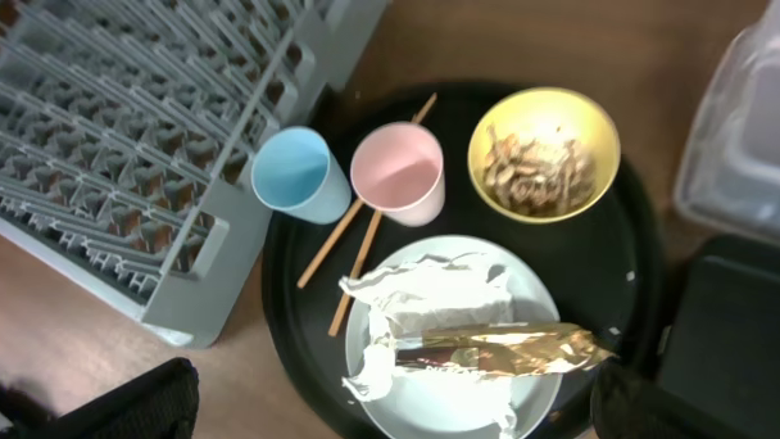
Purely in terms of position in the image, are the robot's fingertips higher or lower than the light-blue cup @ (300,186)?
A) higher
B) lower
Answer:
B) lower
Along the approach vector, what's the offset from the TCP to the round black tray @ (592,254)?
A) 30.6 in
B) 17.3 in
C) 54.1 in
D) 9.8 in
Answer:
D) 9.8 in
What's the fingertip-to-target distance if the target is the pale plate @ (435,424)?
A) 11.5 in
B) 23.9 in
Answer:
A) 11.5 in
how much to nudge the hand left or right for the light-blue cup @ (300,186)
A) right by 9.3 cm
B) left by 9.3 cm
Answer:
B) left by 9.3 cm
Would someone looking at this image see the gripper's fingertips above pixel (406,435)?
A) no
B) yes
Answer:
B) yes
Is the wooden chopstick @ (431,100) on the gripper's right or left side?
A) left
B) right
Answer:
B) right
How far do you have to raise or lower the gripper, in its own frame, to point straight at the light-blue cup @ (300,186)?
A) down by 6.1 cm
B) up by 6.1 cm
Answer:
A) down by 6.1 cm
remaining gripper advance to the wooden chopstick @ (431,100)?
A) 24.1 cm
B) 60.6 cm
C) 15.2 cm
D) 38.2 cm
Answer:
D) 38.2 cm
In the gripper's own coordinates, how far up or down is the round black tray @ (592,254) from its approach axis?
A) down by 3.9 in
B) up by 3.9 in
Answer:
A) down by 3.9 in
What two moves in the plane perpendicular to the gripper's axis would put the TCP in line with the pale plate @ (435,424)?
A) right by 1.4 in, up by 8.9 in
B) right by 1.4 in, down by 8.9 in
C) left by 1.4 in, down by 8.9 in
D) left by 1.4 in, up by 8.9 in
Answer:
B) right by 1.4 in, down by 8.9 in
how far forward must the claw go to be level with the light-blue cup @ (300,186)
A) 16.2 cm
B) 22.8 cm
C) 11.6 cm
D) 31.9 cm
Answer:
D) 31.9 cm
